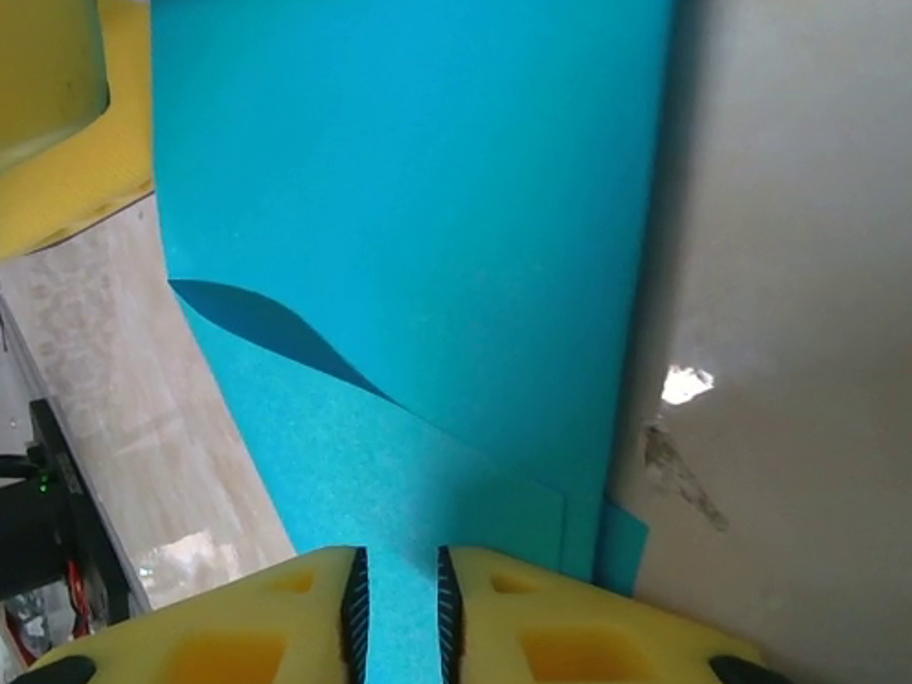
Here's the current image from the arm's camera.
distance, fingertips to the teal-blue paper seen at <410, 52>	0.06 m
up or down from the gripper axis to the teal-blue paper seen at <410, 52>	up
